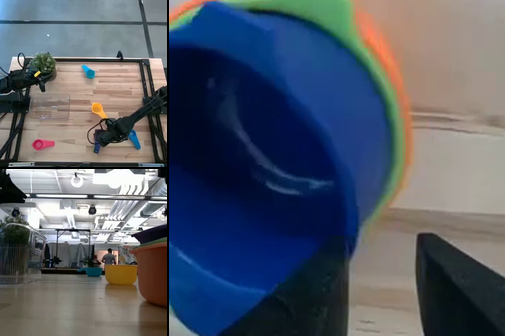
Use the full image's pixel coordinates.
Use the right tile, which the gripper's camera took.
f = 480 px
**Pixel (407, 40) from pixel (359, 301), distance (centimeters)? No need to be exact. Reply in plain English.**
It comes to 13 centimetres.

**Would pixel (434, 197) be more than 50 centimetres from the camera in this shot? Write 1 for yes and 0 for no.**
0

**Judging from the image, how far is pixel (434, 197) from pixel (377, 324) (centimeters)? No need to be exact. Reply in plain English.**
Approximately 8 centimetres.

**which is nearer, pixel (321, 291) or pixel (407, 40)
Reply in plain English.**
Pixel (321, 291) is in front.

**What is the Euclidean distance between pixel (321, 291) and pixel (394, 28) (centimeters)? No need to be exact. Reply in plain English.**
Straight line: 12 centimetres.

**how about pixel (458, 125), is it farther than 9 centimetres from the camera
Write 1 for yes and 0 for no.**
1

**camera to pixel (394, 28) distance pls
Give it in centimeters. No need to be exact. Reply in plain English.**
About 17 centimetres.

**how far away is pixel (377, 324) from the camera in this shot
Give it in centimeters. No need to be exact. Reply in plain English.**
Depth: 24 centimetres.

